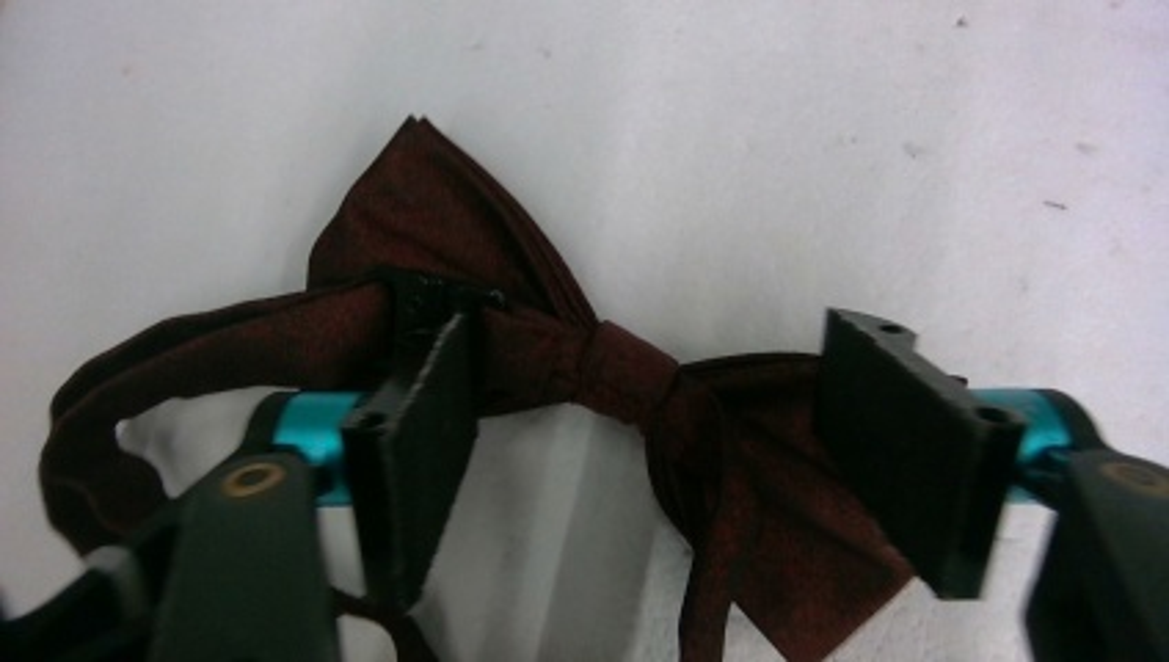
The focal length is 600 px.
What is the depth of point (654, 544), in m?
0.12
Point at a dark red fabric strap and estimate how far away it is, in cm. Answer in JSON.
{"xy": [798, 558], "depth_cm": 9.1}
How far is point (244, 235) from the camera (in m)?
0.12
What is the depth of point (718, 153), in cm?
12.3
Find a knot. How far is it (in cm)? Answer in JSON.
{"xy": [627, 368], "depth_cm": 9.3}
